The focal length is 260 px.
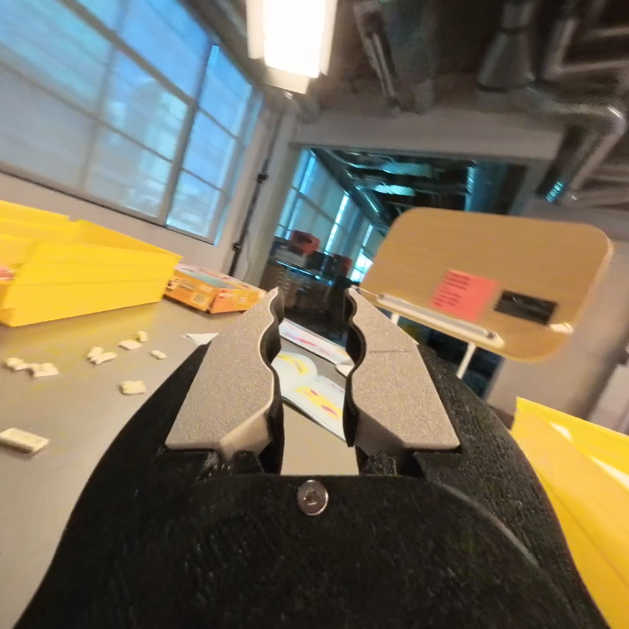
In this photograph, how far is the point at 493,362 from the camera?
3.70m

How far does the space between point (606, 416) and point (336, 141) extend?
14.505 feet

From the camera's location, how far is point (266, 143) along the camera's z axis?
11.867 feet

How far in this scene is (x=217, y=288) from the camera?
0.57 m

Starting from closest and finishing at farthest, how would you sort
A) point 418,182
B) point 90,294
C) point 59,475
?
point 59,475 → point 90,294 → point 418,182

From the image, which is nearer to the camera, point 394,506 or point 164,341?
point 394,506

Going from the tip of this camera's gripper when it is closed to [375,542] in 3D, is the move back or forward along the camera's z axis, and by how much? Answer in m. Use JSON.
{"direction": "back", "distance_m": 0.109}

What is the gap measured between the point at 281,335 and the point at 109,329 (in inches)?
12.63

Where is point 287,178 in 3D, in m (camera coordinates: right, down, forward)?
(-0.385, -1.957, 3.803)

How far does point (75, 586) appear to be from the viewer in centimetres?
4.3

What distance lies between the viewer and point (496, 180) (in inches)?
137.50

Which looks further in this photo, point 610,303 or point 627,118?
point 610,303

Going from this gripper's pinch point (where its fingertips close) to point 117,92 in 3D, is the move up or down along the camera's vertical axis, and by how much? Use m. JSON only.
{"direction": "up", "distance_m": 1.975}

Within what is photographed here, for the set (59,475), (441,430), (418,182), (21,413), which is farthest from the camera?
(418,182)

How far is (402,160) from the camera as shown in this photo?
11.731ft

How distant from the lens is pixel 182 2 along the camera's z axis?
248.6 cm

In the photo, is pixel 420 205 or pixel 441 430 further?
pixel 420 205

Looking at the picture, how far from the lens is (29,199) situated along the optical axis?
212.1 centimetres

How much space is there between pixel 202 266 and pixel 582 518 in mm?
3897

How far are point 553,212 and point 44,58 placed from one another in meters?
4.99

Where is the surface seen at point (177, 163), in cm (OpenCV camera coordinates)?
(-154.1, -169.6, 297.3)

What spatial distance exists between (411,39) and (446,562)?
9.841 feet

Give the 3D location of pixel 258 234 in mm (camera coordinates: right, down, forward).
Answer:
(-783, -1128, 3700)

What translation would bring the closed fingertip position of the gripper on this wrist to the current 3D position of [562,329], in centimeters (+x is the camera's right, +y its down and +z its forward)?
(34.2, 3.4, 21.1)

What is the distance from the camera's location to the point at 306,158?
4.51m

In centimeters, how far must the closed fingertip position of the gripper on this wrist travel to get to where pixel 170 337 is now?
32.8

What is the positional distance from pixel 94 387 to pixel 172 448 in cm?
24.4
